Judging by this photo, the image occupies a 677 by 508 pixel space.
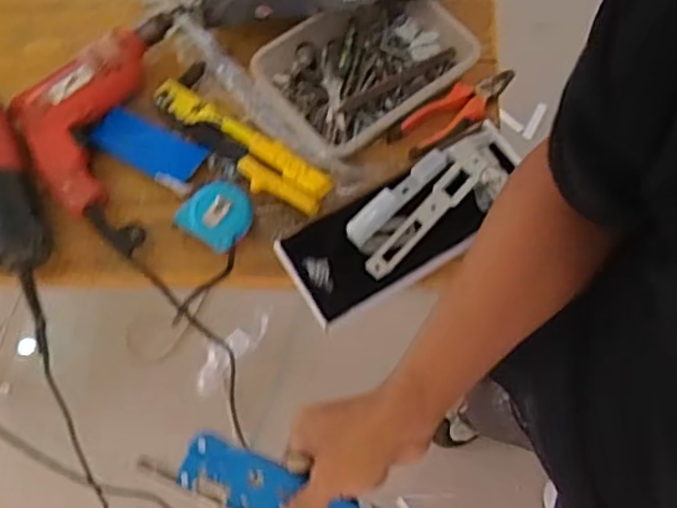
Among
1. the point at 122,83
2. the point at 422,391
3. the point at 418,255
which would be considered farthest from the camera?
the point at 122,83

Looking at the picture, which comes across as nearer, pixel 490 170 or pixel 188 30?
pixel 490 170

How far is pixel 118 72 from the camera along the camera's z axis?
0.80m

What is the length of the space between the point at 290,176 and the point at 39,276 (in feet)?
0.95

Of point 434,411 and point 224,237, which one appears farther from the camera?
point 224,237

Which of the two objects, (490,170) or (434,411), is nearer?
(434,411)

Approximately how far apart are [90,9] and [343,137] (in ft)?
1.32

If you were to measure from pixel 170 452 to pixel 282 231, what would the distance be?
87.9 centimetres

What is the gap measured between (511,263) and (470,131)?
33.7 centimetres

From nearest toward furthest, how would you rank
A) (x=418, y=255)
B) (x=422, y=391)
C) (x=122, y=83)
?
(x=422, y=391)
(x=418, y=255)
(x=122, y=83)

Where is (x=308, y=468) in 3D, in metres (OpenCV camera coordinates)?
(-0.022, 0.160, 0.532)

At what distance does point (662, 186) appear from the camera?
250 millimetres

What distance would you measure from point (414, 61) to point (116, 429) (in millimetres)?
986

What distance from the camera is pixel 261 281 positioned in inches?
29.82

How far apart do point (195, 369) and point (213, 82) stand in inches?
32.13

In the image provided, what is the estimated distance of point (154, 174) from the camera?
79.4cm

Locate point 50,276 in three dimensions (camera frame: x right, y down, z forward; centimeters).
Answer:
(-31.1, 2.3, 77.0)

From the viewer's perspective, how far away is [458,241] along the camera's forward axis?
0.73 m

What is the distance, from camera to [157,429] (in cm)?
144.6

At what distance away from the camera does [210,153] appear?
797 mm

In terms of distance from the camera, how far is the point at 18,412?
1510mm

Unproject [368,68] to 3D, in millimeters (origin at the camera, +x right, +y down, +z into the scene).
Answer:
(35, -218, 807)

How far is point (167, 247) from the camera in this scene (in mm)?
757
